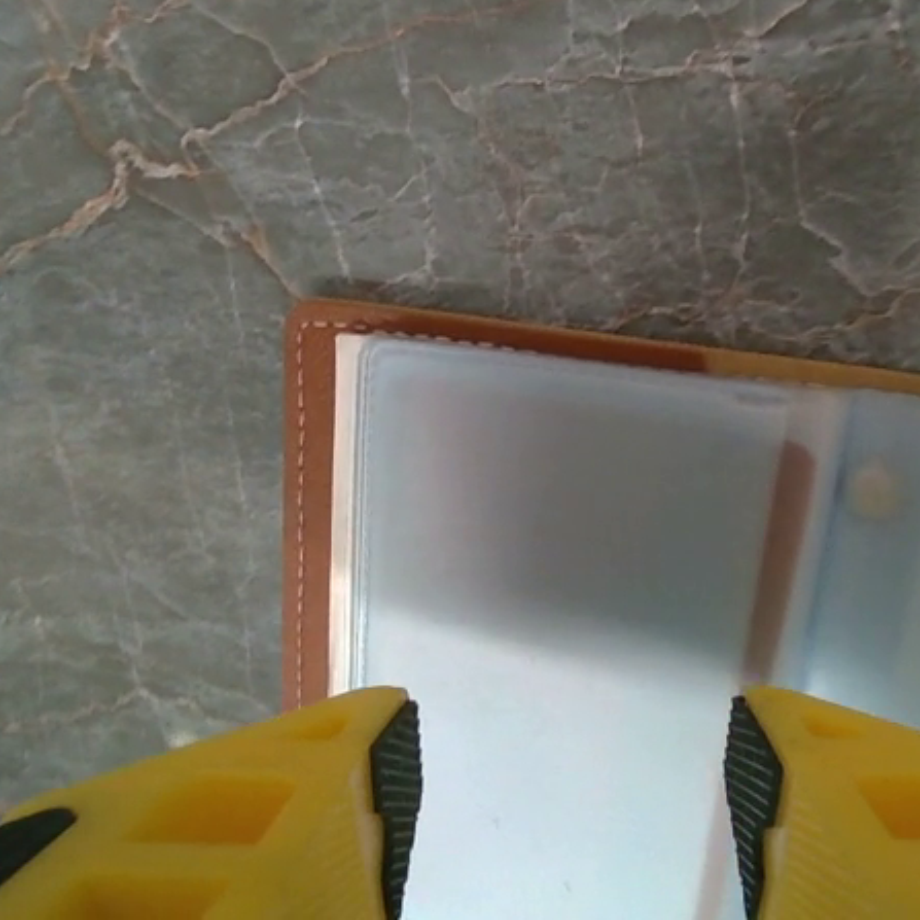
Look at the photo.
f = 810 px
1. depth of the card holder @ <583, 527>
About 11.1 cm.
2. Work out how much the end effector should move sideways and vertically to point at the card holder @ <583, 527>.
Right: 0.1 cm, up: 1.1 cm.
